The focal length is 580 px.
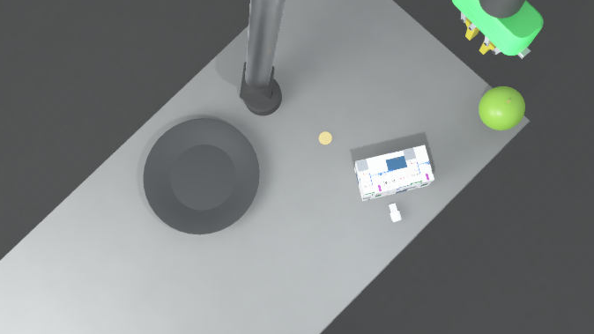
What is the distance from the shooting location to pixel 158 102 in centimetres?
204.7

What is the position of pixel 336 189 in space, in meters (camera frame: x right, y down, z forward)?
(0.075, 0.042, 1.102)

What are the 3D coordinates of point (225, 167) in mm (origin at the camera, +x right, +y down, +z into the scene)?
(-140, 0, 1120)

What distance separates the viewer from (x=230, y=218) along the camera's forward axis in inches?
42.77

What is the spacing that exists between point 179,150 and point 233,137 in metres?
0.112

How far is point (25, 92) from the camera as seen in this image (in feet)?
6.849

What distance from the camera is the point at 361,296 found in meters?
1.878

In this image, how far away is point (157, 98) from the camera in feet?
6.728

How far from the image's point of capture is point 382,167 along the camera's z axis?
1027 millimetres

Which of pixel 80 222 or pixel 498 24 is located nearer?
pixel 498 24

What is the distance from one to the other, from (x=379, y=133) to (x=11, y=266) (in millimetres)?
759

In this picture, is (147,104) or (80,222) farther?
(147,104)

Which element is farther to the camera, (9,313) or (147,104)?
(147,104)

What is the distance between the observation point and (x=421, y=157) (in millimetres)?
1026

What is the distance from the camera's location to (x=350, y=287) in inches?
41.97

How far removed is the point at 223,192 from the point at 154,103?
1042 mm

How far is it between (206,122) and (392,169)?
1.217 ft
